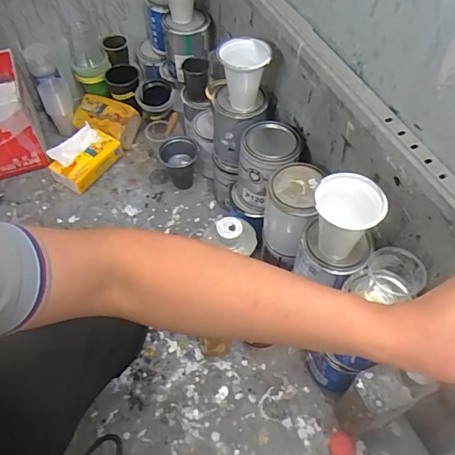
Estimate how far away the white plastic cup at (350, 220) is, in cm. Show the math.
Endpoints: (341, 172), (341, 260)
Real size ≈ 12.2 cm
Apparent size = 260 - 172 = 88 px
Focal length ≈ 440 px
Distance from the camera = focal length * real size / apparent size = 440 * 12.2 / 88 = 61.0 cm
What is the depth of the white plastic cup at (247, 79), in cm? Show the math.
Endpoints: (244, 37), (244, 112)
Real size ≈ 13.5 cm
Apparent size = 112 - 37 = 75 px
Distance from the camera = focal length * real size / apparent size = 440 * 13.5 / 75 = 79.2 cm
